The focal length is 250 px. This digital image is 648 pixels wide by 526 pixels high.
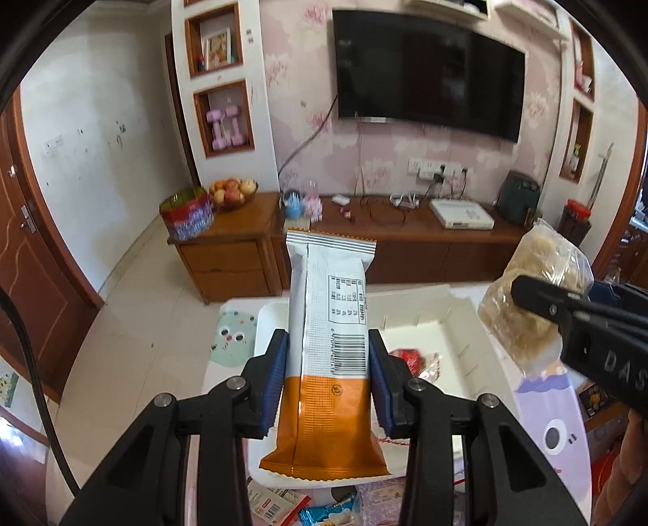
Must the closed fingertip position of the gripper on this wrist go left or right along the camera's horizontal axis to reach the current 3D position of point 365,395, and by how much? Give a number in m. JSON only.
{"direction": "right", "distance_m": 0.018}

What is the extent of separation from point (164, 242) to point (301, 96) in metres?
1.645

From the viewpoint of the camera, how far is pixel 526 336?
0.103 metres

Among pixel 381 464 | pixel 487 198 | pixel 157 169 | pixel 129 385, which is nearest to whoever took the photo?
pixel 381 464

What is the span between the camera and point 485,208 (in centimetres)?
126.9

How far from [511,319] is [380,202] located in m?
1.291

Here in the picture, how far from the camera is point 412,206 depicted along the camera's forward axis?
49.92 inches

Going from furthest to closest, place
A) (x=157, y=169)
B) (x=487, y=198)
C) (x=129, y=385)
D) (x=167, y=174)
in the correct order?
(x=167, y=174), (x=157, y=169), (x=487, y=198), (x=129, y=385)

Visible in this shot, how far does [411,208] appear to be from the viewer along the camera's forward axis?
49.89 inches

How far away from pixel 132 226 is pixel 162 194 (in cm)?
55.6

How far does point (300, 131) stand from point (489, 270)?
131.4 centimetres

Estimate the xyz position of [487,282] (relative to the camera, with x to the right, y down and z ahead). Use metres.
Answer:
(1.027, 0.051, 1.298)

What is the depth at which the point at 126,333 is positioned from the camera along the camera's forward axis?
1.177m

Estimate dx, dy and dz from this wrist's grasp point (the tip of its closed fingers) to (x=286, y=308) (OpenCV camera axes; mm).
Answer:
(-50, 13, 219)

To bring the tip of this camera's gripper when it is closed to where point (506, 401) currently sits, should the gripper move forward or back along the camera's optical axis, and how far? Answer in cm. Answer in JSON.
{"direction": "forward", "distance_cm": 8.5}

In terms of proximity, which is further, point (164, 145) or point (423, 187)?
point (164, 145)

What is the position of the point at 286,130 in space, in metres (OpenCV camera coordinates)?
(-0.185, -0.753, 1.137)

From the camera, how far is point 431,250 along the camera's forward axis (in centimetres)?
115.1

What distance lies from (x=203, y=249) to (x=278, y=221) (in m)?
0.386

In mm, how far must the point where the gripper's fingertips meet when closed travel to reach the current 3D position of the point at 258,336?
202

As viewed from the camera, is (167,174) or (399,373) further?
(167,174)

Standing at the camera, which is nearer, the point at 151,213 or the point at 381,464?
the point at 381,464

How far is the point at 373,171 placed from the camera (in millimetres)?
1285

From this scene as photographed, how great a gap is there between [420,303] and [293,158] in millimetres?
1159

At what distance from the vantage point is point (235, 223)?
1.031 metres

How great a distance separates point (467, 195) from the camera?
4.323ft

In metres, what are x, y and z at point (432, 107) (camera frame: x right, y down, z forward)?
(0.552, -0.834, 0.947)
